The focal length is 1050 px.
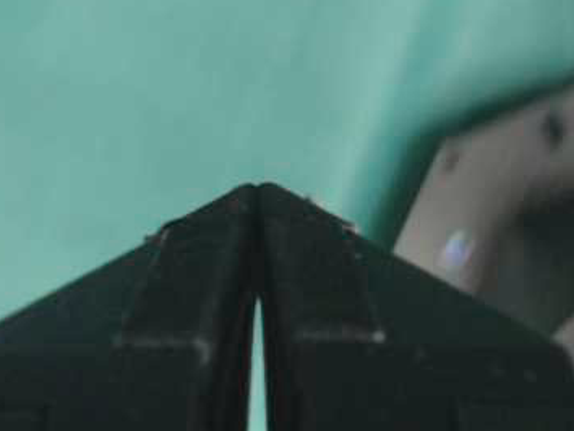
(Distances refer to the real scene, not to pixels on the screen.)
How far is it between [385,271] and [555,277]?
0.322 m

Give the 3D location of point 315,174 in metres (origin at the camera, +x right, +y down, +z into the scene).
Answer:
(0.012, -0.017, 0.429)

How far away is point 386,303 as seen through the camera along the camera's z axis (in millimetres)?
105

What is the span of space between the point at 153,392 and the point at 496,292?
1.163 feet

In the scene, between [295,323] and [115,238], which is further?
[115,238]

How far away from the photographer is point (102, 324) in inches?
3.92

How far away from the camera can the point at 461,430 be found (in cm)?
8.1

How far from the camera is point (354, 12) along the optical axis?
401 mm

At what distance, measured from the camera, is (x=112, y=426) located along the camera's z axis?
0.081 metres

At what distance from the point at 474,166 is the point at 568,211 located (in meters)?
0.041

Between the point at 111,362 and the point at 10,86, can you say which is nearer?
the point at 111,362

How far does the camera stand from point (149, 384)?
0.087 meters

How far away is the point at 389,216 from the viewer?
1.424ft

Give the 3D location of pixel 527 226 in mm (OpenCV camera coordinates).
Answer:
(94, 4, 415)

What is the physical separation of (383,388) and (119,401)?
2.1cm

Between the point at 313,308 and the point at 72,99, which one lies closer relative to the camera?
the point at 313,308

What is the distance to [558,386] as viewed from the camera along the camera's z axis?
0.283 ft

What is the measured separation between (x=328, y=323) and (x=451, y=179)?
0.316 m

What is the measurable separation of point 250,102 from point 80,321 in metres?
0.323

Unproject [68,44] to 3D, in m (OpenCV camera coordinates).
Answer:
(-0.086, -0.068, 0.414)

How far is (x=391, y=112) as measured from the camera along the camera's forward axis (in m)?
0.417
